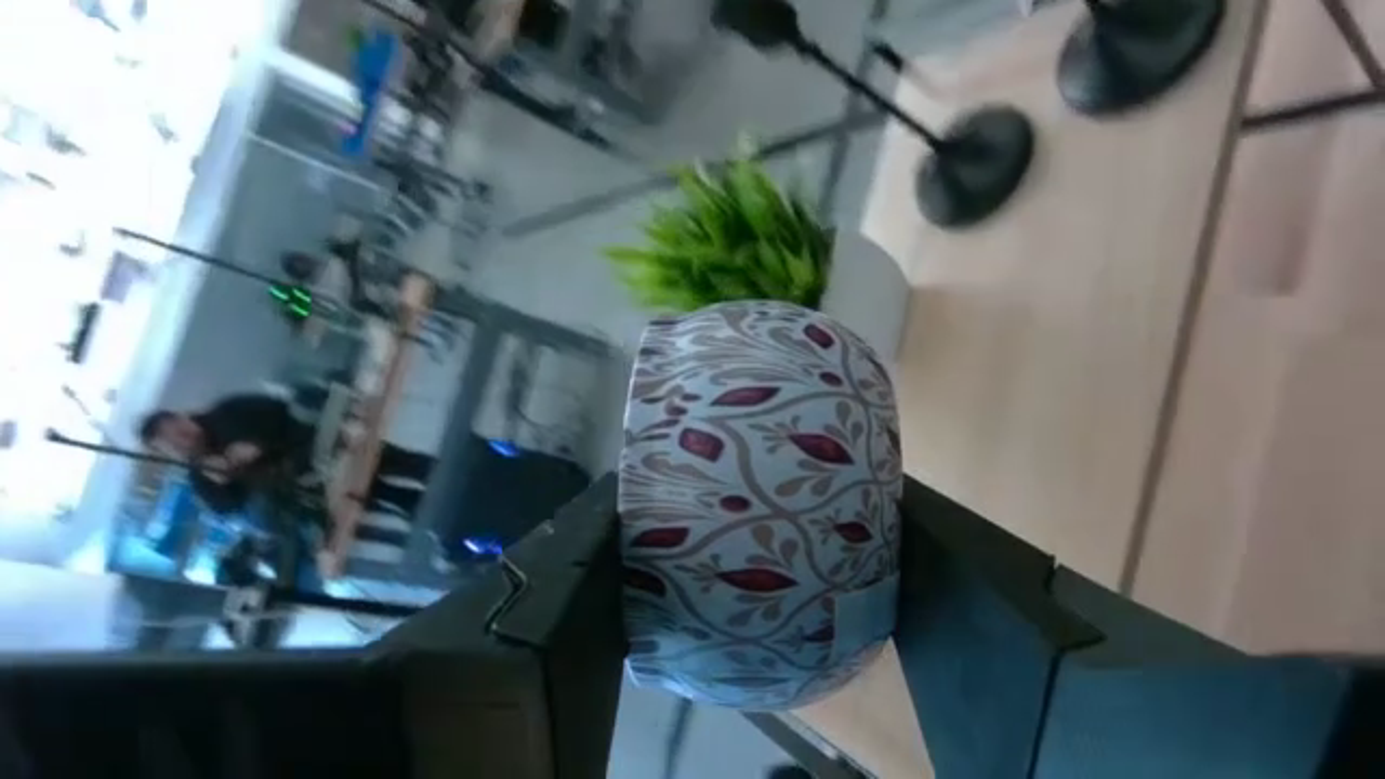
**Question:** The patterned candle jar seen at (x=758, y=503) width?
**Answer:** 3.6 cm.

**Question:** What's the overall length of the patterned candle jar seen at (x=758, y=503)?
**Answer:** 5.8 cm.

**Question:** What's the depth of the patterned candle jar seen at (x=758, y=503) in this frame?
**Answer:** 8.6 cm.

